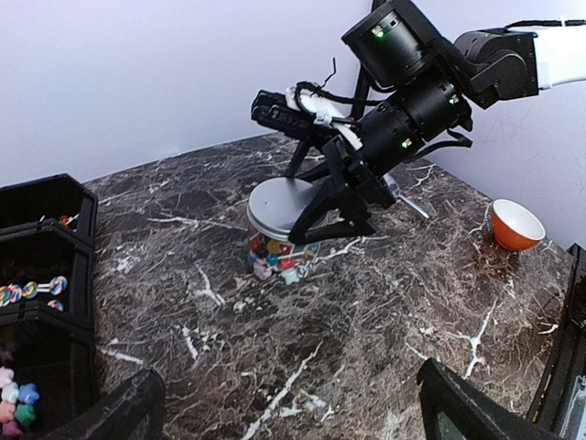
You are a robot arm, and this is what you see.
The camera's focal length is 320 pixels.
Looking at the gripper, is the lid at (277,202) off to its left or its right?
Left
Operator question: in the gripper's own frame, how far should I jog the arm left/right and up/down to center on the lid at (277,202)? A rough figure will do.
1 cm to the left, 3 cm down
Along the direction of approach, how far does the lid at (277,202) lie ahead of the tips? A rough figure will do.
25 cm
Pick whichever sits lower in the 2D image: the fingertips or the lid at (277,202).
The fingertips
